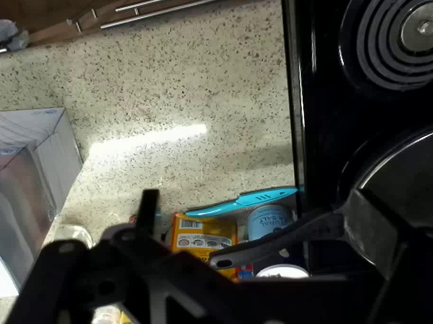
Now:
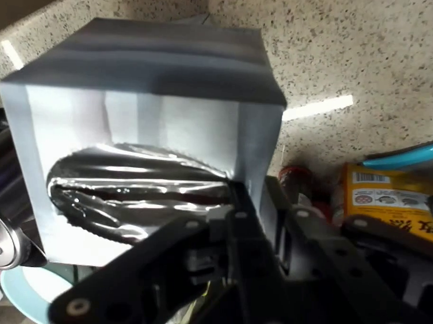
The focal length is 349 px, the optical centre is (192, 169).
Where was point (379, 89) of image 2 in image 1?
[192, 167]
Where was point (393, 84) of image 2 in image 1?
[200, 165]
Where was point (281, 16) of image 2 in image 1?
[121, 116]
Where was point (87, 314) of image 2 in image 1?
on the gripper
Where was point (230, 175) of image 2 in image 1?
hidden
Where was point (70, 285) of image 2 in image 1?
out of view
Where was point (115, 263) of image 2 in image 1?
on the gripper
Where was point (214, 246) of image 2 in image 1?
on the gripper
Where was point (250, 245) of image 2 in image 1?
on the gripper
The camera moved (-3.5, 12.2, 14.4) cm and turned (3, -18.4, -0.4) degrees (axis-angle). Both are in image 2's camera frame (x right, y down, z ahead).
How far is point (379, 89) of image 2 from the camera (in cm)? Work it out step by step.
Same point in image 1: (192, 167)
Lens distortion: small
Without the rotation = (192, 167) rotated by (-3, 18.4, 0.4) degrees = (308, 186)
Parallax in y = 186 − 89 = 97 px
Pixels from centre = 186 − 169 = 17 px
Depth = (focal length × move down − pixels from centre × move ahead) / parallax = (349 × 12.2 − 17 × 14.4) / 97 = (4257.8 − 244.8) / 97 = 4013 / 97 = 41.4 cm
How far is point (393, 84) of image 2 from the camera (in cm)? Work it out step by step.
Same point in image 1: (200, 165)
Lens distortion: small
Without the rotation = (200, 165) rotated by (-3, 18.4, 0.4) degrees = (317, 184)
Parallax in y = 184 − 84 = 100 px
Pixels from centre = 184 − 169 = 15 px
Depth = (focal length × move down − pixels from centre × move ahead) / parallax = (349 × 12.2 − 15 × 14.4) / 100 = (4257.8 − 216) / 100 = 4041.8 / 100 = 40.4 cm
